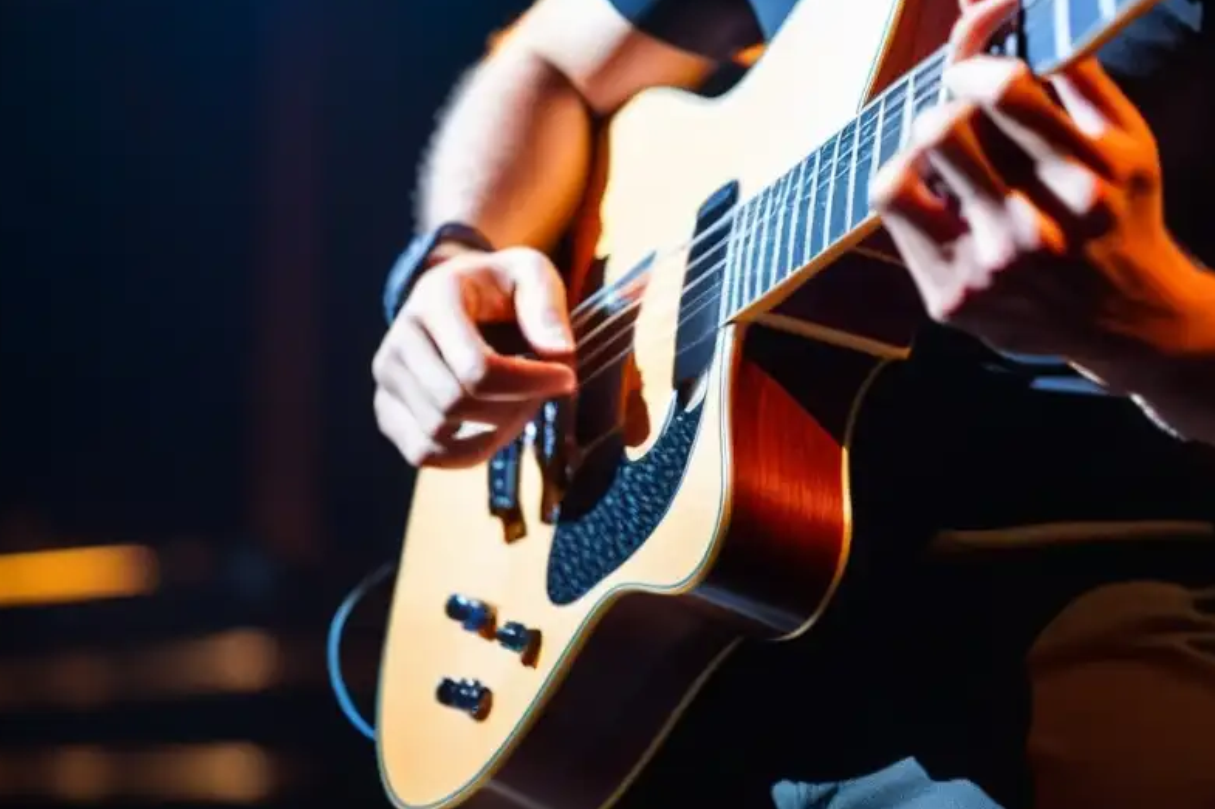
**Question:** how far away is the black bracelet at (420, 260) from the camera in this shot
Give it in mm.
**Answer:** The black bracelet at (420, 260) sits about 1510 millimeters away.

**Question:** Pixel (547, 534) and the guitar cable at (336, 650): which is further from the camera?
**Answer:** Probably the guitar cable at (336, 650).

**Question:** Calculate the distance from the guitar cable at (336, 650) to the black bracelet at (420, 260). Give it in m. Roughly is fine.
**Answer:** Estimated: 0.30 meters.

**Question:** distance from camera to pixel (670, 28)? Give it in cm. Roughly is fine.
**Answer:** Around 164 centimeters.

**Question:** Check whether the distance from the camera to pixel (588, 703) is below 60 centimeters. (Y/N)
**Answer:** N

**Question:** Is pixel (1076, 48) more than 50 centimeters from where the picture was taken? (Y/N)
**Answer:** Y

